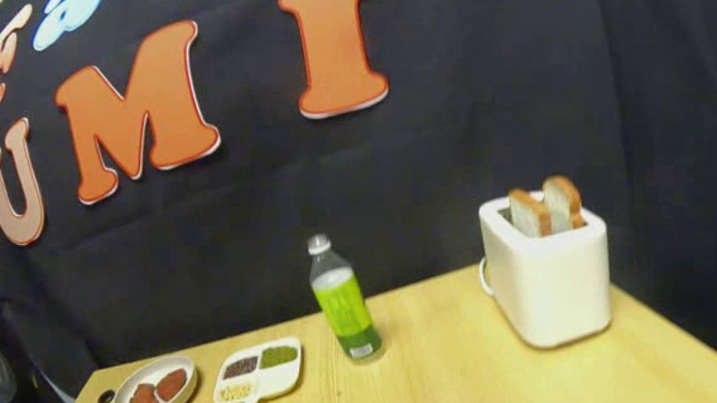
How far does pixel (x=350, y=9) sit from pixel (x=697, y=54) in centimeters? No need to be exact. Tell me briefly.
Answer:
The distance of pixel (x=697, y=54) from pixel (x=350, y=9) is about 63 centimetres.
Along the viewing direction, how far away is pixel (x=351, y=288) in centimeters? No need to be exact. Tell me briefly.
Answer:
Measured from the camera, pixel (x=351, y=288) is 53 centimetres away.
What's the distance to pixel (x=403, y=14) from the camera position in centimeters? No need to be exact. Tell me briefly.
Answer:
The image puts pixel (x=403, y=14) at a depth of 69 centimetres.
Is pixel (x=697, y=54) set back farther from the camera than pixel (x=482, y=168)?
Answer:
nope
